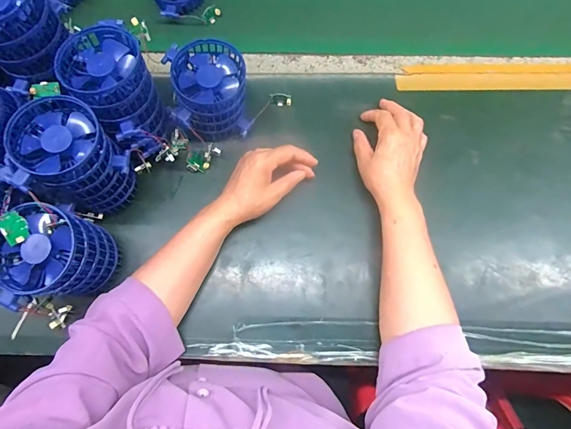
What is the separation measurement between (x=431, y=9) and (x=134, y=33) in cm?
61.6

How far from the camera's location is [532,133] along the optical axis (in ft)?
1.78

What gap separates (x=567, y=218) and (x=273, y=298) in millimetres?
400

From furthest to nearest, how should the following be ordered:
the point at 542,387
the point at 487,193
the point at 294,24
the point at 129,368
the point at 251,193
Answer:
the point at 542,387 > the point at 294,24 > the point at 487,193 > the point at 251,193 > the point at 129,368

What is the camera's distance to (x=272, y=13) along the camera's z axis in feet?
1.98

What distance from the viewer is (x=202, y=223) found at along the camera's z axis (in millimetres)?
437

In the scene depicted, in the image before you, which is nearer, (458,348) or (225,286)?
(458,348)

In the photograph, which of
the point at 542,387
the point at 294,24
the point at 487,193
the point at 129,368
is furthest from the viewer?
the point at 542,387

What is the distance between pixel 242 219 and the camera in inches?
17.69

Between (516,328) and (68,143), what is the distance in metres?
0.55

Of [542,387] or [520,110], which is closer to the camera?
[520,110]

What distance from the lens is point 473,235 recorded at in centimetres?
51.7

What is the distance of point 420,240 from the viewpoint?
0.45m

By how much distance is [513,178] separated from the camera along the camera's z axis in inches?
20.95

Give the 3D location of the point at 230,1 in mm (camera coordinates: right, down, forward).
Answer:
(-88, -335, 571)

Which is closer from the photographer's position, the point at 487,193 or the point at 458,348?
the point at 458,348

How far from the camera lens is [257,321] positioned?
45.7cm

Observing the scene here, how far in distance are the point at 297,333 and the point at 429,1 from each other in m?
0.69

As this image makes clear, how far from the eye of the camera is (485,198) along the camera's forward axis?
52.6 centimetres

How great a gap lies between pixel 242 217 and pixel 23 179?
0.23 metres

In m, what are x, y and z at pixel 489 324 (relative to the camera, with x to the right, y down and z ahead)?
(0.246, 0.135, 0.474)

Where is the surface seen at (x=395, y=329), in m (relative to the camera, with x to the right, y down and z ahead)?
(0.122, 0.130, 0.429)

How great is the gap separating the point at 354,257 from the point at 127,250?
12.07 inches
